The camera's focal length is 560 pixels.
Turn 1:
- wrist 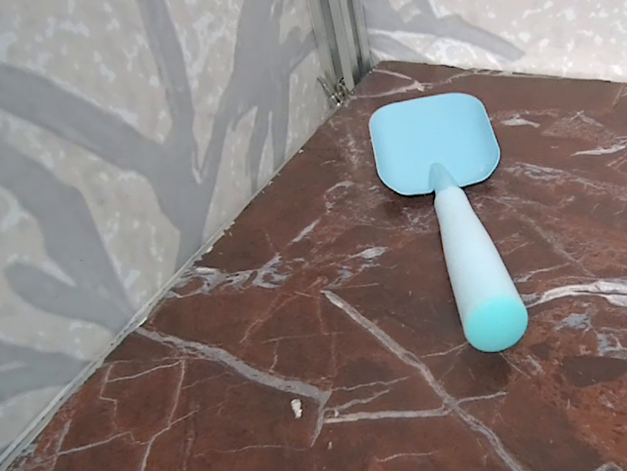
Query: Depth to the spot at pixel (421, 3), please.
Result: 46 cm from the camera.
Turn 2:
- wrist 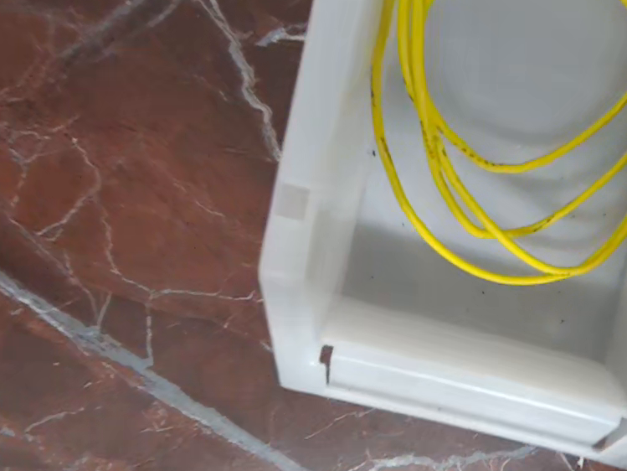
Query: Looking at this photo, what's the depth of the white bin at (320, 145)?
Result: Around 13 cm.
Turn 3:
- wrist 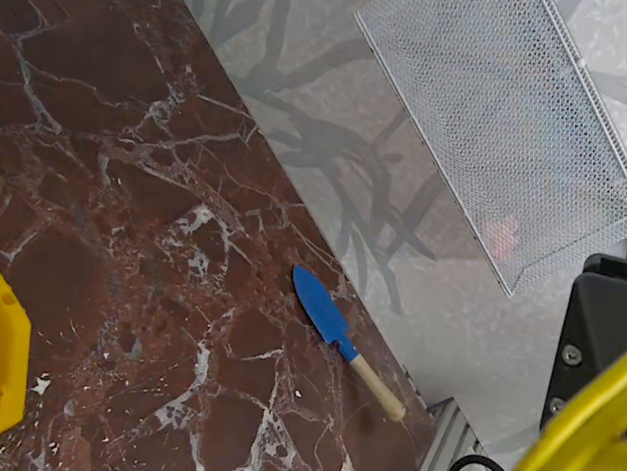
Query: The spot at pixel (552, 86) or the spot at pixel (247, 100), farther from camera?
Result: The spot at pixel (247, 100) is farther.
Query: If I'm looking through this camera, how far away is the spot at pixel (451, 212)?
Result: Approximately 76 cm.
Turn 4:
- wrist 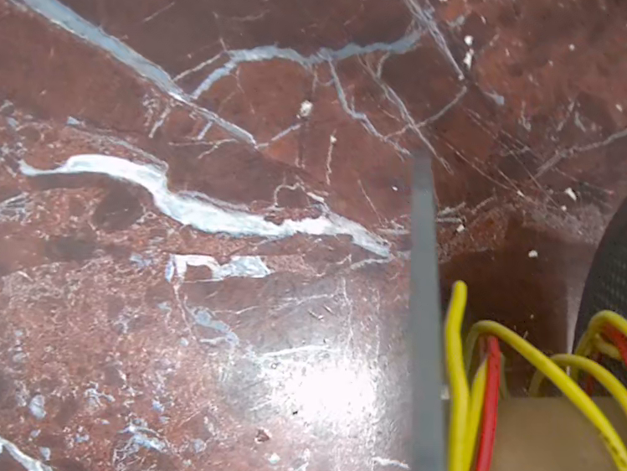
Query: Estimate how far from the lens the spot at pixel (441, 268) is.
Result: 21 cm.
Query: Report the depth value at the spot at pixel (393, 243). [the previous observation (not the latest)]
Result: It's 81 cm away.
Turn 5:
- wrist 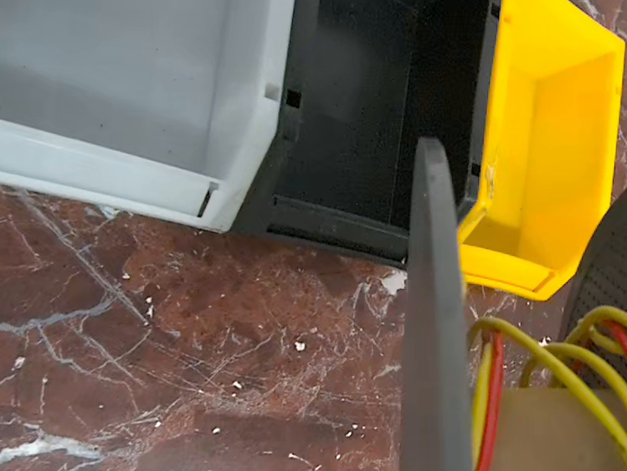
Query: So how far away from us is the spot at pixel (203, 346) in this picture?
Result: The depth is 33 cm.
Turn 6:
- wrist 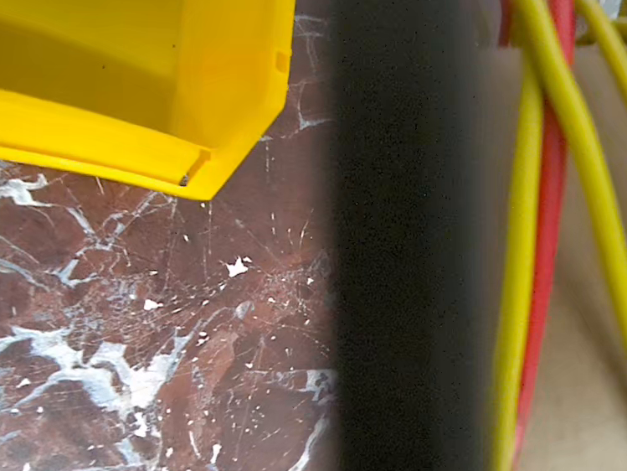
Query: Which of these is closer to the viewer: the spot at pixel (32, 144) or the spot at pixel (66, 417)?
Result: The spot at pixel (32, 144) is in front.
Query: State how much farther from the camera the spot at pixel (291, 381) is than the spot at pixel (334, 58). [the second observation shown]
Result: Roughly 5 cm farther from the camera.
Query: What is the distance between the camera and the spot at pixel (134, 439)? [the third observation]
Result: About 45 cm from the camera.
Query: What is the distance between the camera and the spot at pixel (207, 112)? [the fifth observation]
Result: It's roughly 34 cm from the lens.
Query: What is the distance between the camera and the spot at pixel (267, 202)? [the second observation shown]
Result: 21 cm.
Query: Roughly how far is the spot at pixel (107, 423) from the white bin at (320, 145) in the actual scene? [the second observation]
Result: I get 15 cm.
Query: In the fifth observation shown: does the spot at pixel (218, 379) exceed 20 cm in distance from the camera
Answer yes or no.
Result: Yes
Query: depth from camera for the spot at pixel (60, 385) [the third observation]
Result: I'd say 44 cm.
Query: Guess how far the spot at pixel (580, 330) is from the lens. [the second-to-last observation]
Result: 16 cm.
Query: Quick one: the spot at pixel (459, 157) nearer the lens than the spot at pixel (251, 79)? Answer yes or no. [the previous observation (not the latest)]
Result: No
